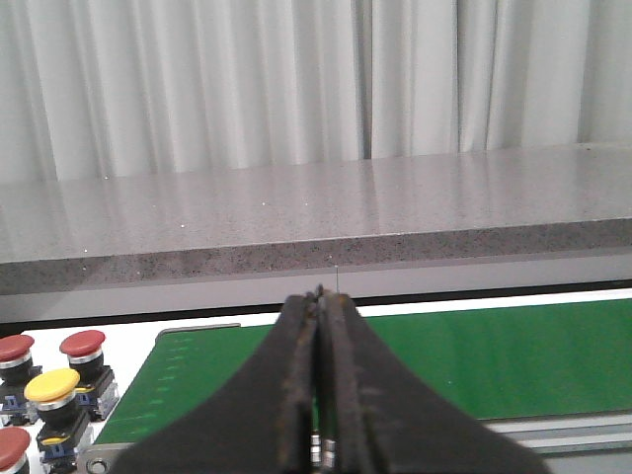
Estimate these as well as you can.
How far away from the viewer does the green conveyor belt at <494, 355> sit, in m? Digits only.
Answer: 0.376
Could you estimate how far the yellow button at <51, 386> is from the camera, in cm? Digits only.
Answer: 37.3
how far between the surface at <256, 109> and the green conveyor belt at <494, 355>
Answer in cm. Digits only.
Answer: 80.8
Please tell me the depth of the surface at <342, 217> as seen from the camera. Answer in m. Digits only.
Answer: 0.687
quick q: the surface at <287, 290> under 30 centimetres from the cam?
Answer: nope
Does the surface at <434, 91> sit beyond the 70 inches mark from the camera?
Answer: nope
